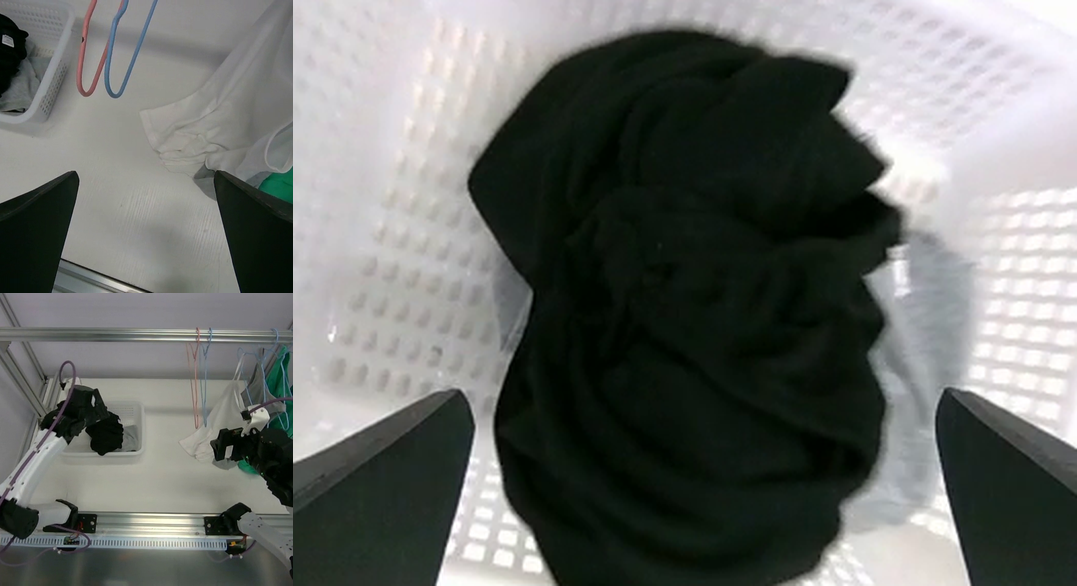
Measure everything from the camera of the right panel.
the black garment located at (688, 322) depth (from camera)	22.9 cm
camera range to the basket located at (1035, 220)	36.1 cm
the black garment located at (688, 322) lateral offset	0.5 cm left
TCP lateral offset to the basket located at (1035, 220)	14.7 cm right
